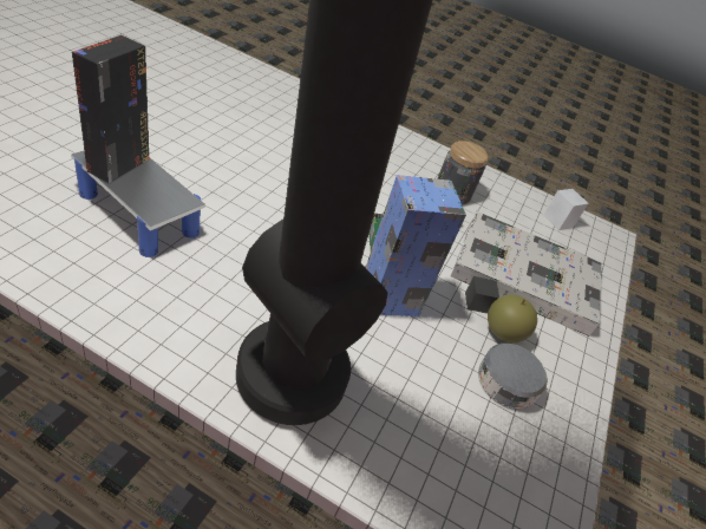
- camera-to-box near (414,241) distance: 68.0cm
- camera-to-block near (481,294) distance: 79.9cm
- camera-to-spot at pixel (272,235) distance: 53.7cm
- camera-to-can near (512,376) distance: 70.2cm
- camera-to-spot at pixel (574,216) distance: 102.0cm
